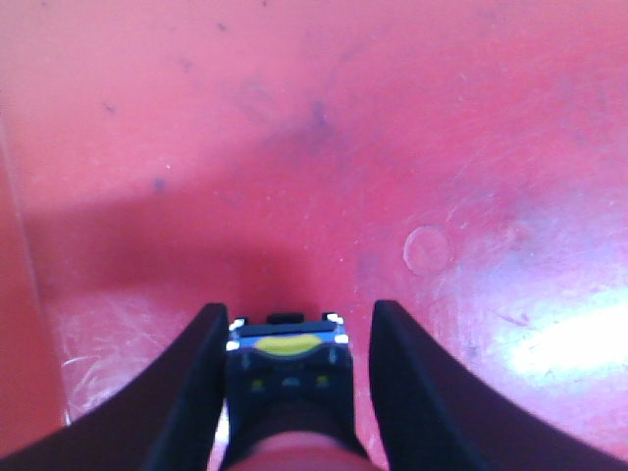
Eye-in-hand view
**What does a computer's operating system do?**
It manages the computer's hardware and lets other programs run on it.

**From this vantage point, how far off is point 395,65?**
6 inches from the camera.

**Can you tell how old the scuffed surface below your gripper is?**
No, I can't tell its age from the photo.

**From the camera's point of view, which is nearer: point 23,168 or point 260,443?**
The closer one is point 260,443.

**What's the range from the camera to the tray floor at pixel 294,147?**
Maybe 6 inches.

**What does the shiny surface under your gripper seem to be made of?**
It looks like smooth plastic or painted material, though I can't be certain.

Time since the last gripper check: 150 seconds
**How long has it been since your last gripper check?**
150 seconds

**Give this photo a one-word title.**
Gripper

